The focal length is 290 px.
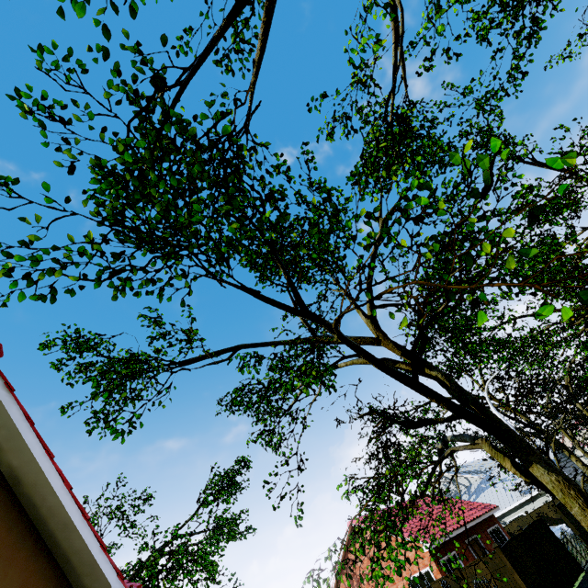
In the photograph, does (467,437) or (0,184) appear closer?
(0,184)

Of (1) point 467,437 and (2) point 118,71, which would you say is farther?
(1) point 467,437

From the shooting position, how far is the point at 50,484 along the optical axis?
2793mm

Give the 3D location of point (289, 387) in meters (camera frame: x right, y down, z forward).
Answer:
(-0.08, 1.88, 5.94)

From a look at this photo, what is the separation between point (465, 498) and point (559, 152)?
39.6 meters

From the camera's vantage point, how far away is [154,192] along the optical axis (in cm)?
360

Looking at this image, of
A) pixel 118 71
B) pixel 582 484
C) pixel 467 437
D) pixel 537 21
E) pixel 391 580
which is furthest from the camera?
pixel 582 484

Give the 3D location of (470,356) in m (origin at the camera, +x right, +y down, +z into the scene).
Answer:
(5.96, 2.09, 9.91)

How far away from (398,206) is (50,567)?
5.31 meters

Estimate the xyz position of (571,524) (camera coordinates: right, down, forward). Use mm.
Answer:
(16853, 13956, 17828)

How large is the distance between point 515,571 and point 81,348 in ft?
63.8

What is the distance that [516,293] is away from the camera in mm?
6543

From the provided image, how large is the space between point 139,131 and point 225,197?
5.41ft

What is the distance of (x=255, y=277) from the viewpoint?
916 cm

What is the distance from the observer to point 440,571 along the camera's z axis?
56.5ft

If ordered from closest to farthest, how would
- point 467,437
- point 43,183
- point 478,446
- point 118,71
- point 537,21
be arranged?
point 43,183
point 118,71
point 478,446
point 467,437
point 537,21

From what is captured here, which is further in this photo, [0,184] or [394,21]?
[394,21]

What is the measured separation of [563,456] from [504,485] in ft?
22.1

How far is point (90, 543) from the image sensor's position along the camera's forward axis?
2.94 metres

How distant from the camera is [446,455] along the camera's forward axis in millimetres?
7621

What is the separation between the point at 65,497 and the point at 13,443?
0.73m

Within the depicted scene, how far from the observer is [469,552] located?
19391 mm

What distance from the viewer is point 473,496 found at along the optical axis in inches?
1335
